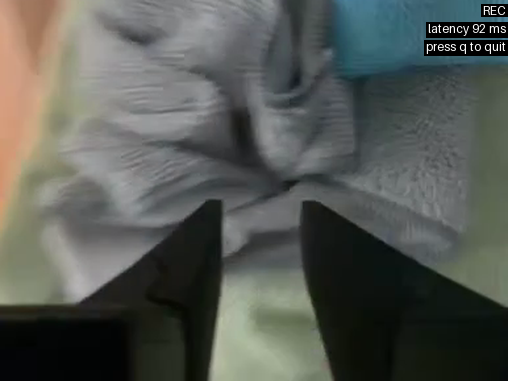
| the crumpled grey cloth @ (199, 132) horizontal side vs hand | left |
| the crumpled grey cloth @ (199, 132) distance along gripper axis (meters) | 0.039 |
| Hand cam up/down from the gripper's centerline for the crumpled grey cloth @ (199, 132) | up |
